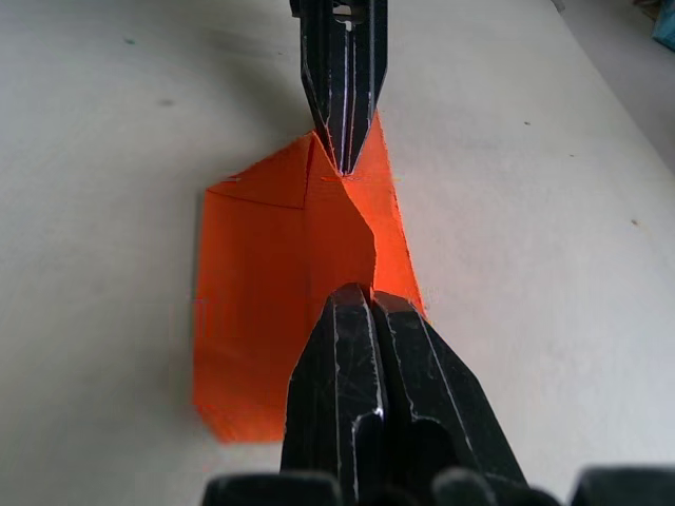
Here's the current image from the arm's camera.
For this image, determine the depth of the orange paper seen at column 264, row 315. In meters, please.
0.127 m.
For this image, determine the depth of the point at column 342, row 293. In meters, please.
0.088 m.
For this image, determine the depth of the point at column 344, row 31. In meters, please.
0.150 m.
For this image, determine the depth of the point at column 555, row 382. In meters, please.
0.145 m.
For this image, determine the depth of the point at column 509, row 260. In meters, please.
0.170 m.
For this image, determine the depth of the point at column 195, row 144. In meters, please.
0.151 m.
